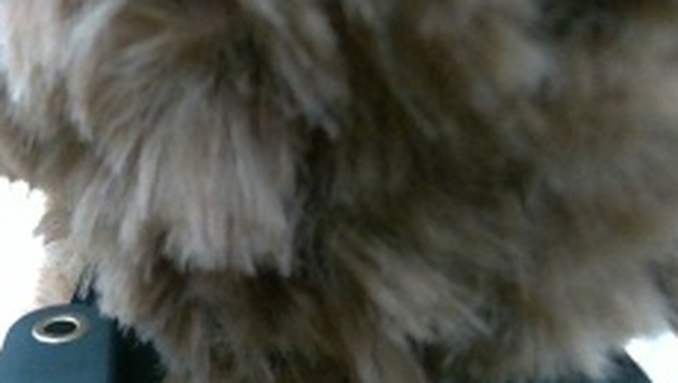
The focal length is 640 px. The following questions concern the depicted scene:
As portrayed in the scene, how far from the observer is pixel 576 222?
6.1 cm

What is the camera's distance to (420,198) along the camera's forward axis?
60 millimetres

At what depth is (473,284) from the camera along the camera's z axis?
6.3 centimetres

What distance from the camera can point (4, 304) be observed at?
264 millimetres

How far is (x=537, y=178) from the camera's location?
0.059 meters

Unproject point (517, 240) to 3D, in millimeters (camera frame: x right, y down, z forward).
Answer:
(16, 5, 62)

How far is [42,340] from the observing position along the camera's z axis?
2.76 inches

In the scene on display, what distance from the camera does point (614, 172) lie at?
60 millimetres

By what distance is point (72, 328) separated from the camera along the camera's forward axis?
75 millimetres

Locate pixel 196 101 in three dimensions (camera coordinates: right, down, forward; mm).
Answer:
(-12, -8, 55)

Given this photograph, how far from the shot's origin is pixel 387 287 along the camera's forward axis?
0.062 metres

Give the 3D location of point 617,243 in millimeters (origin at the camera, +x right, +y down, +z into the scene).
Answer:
(25, 5, 63)
